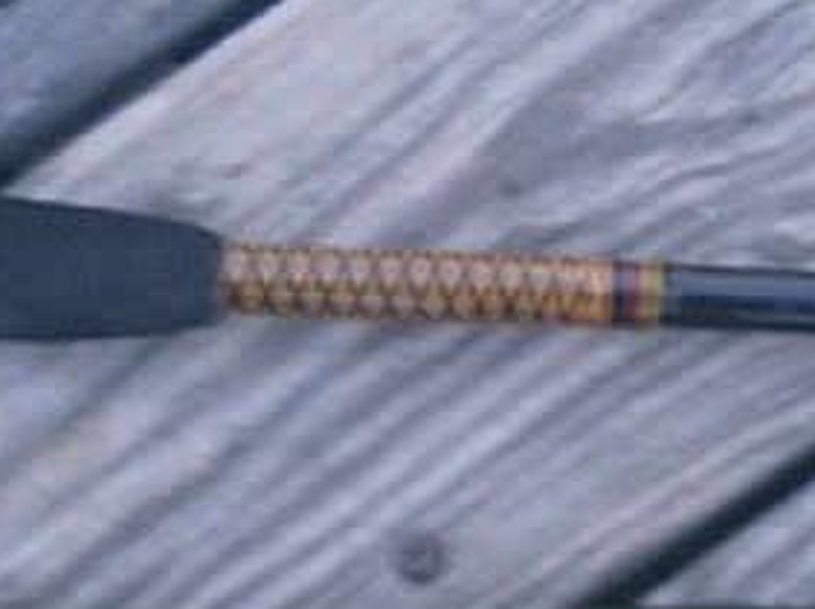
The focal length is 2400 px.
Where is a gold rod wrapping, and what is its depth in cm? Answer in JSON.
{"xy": [442, 285], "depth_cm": 46.6}
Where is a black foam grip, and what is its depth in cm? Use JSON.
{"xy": [13, 268], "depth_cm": 46.9}
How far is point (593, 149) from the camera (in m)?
0.502
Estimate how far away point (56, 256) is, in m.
0.469
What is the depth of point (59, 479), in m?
0.497
